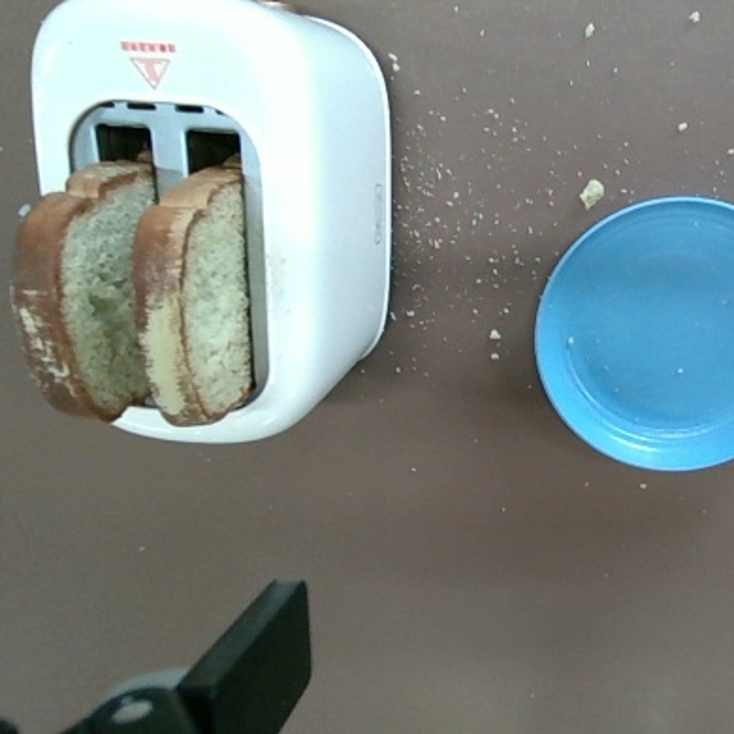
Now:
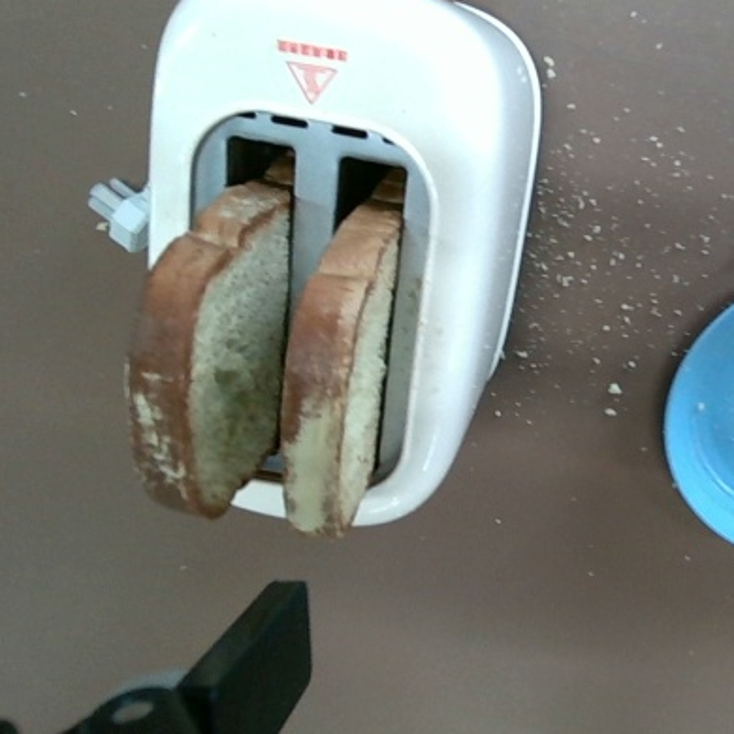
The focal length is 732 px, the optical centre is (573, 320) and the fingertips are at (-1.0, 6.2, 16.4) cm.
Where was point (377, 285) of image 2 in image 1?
[213, 218]
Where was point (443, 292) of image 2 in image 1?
[280, 228]
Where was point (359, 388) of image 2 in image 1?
[210, 301]
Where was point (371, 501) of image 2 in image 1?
[251, 414]
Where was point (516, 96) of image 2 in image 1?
[339, 74]
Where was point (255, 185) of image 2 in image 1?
[122, 161]
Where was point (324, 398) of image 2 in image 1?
[163, 292]
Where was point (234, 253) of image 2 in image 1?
[95, 201]
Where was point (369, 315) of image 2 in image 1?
[205, 239]
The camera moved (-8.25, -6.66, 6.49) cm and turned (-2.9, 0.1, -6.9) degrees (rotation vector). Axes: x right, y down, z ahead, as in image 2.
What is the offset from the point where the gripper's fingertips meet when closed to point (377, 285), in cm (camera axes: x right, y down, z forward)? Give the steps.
Same point in image 1: (213, 218)
Lens distortion: small
Without the rotation = (213, 218) rotated by (2.9, -0.1, 6.9) degrees = (225, 137)
Disparity in x = 225 - 377 = -152 px
Pixels from centre = 225 - 573 = -348 px
Depth = (focal length * move right - pixels from centre * move ahead) / disparity = (732 * (-8.25) - (-348) * 6.49) / (-152) = (-6039 - (-2258.52)) / (-152) = -3780.48 / (-152) = 24.9 cm
Right of the camera = (x - centre x) * depth / focal length = (377 - 573) * 24.9 / 732 = -6.7 cm
Down from the camera = (y - centre y) * depth / focal length = (285 - 320) * 24.9 / 732 = -1.2 cm
From the fingertips = (right, down, depth) - fingertips = (-6.7, -1.2, 24.9) - (-1.0, 6.2, 16.4) = (-5.7, -7.4, 8.5) cm
Between the fingers? no
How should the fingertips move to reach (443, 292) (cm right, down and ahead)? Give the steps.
Same point in image 1: (280, 228)
Lens distortion: small
Without the rotation = (280, 228) rotated by (2.9, -0.1, 6.9) degrees = (291, 155)
Disparity in x = 291 - 443 = -152 px
Pixels from centre = 291 - 573 = -282 px
Depth = (focal length * move right - pixels from centre * move ahead) / disparity = (732 * (-8.25) - (-282) * 6.49) / (-152) = (-6039 - (-1830.18)) / (-152) = -4208.82 / (-152) = 27.7 cm
Right of the camera = (x - centre x) * depth / focal length = (443 - 573) * 27.7 / 732 = -4.9 cm
Down from the camera = (y - centre y) * depth / focal length = (292 - 320) * 27.7 / 732 = -1.1 cm
From the fingertips = (right, down, depth) - fingertips = (-4.9, -1.1, 27.7) - (-1.0, 6.2, 16.4) = (-3.9, -7.3, 11.3) cm
Between the fingers? no
